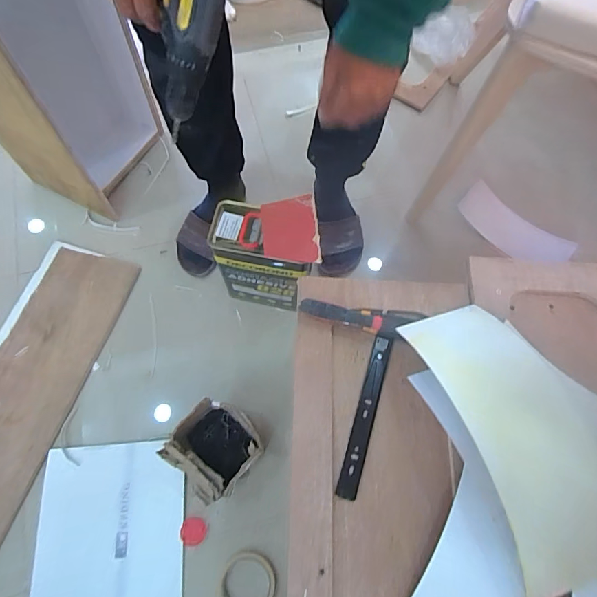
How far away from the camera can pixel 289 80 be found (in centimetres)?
106.9

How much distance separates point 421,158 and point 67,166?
880mm

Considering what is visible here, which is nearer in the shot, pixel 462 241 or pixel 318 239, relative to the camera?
pixel 318 239

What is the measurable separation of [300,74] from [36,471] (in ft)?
3.612

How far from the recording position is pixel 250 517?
702mm

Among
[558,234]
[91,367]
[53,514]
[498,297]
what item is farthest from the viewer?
[558,234]

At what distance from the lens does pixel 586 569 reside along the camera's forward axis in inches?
16.28

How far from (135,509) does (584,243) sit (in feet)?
3.342

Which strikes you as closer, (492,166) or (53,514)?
(53,514)

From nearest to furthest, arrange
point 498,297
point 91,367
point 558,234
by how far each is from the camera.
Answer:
1. point 498,297
2. point 91,367
3. point 558,234

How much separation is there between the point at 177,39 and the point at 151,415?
62.0 centimetres

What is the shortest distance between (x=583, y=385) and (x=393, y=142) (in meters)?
0.836

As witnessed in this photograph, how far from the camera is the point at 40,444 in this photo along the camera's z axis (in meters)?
0.715

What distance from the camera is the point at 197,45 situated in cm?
44.2

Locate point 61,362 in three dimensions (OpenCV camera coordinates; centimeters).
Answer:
(-46.1, 12.5, 76.9)

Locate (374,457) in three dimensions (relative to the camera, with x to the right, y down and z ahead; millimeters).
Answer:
(94, 196, 489)

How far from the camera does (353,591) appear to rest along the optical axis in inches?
17.28

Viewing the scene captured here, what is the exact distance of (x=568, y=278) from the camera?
578 millimetres

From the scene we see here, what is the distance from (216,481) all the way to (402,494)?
0.298 metres

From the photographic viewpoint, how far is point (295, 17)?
109.5cm

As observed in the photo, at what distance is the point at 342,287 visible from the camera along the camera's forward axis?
55.3 centimetres

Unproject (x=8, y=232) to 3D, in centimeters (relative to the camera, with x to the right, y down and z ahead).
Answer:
(-77.1, -17.7, 105.1)
